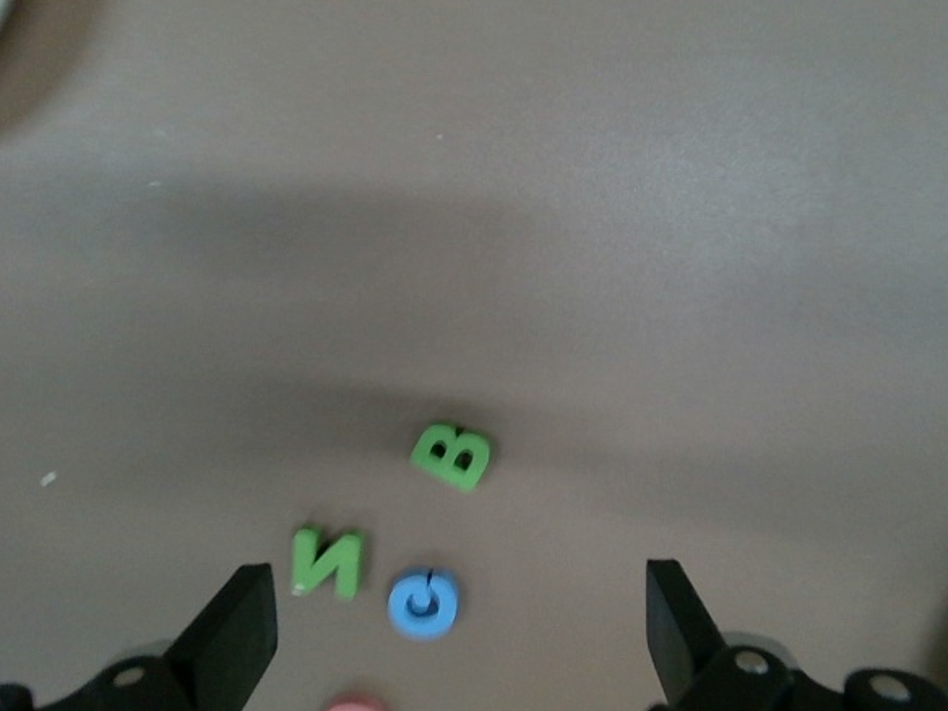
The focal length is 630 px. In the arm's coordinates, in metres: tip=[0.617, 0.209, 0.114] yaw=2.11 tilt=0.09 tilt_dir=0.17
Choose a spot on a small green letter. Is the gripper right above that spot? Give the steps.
Small green letter: at (450, 453)
Going straight down, the gripper lands at: (483, 425)
Gap right in the picture: about -0.014 m
Gap up in the picture: about -0.009 m
Picture right, in the arm's axes = (cos(yaw), sin(yaw)) = (cos(2.11), sin(2.11)) = (-0.513, 0.858)
Picture up, in the arm's axes = (-sin(yaw), cos(yaw)) = (-0.858, -0.513)
Move = gap right * picture right + gap up * picture up = -0.014 * (-0.513, 0.858) + (-0.009) * (-0.858, -0.513) = (0.015, -0.007) m
Goal = tip + move = (0.617, 0.209) + (0.015, -0.007) = (0.632, 0.202) m
Length of the move = sqrt(0.015^2 + (-0.007)^2) = 0.017 m
Lined up (within 0.02 m)? 0.017 < 0.02, so yes
